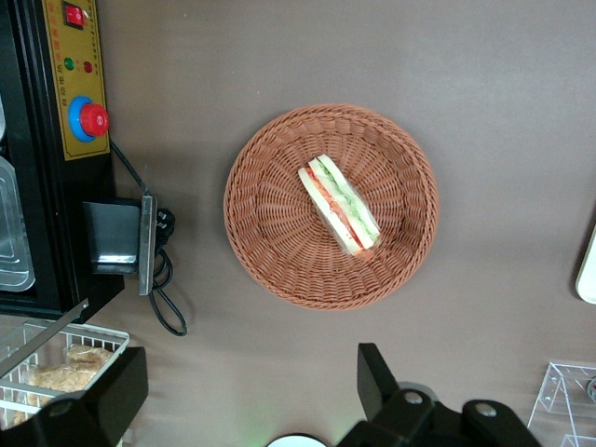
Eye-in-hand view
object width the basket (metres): 0.292
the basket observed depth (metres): 0.560
